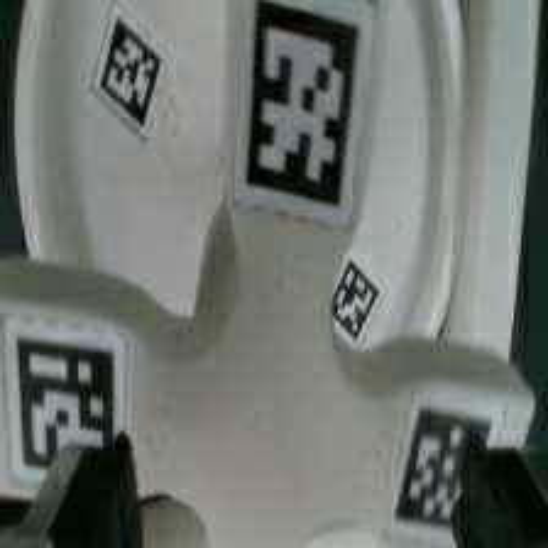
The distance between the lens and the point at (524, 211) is 21 cm.
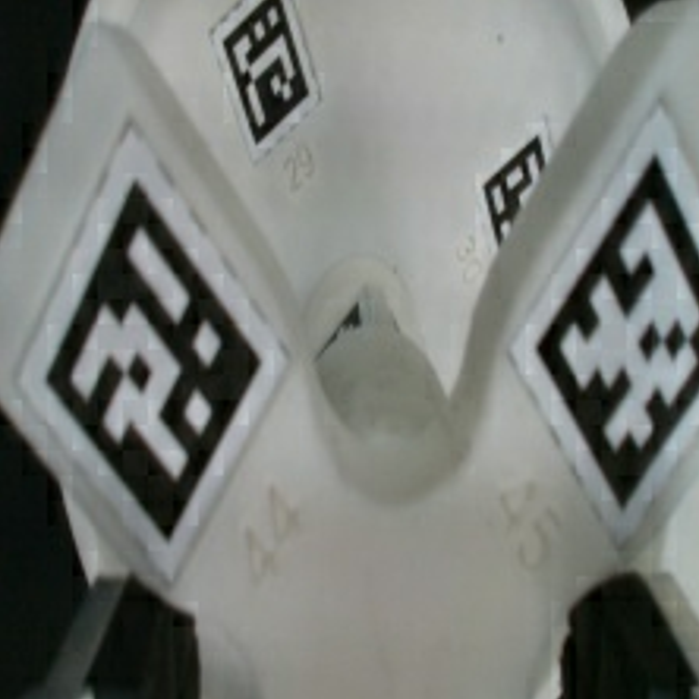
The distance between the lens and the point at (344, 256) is 16 cm.
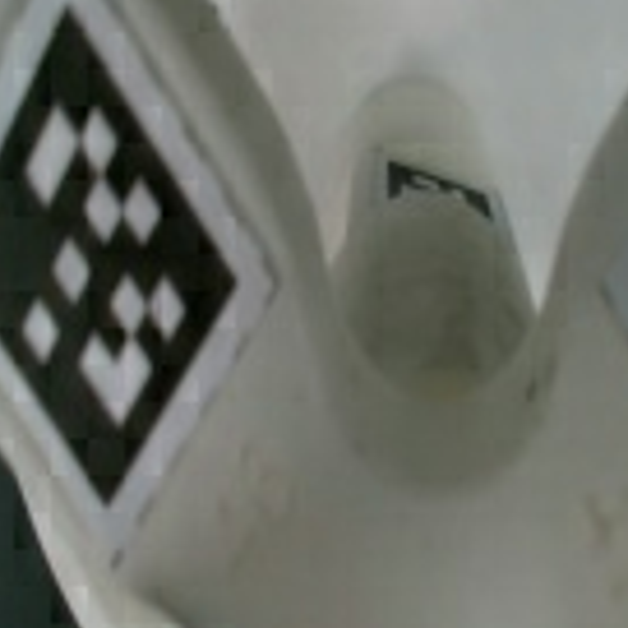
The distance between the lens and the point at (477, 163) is 16 cm.
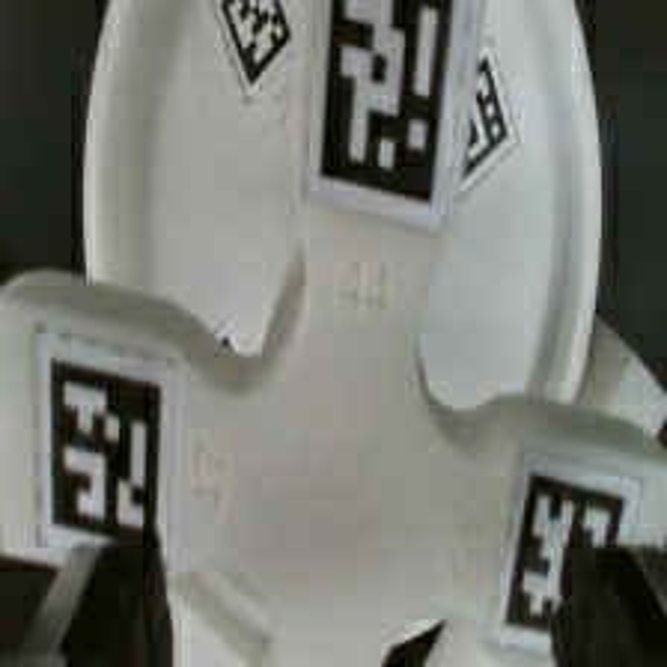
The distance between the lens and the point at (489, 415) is 10 cm.
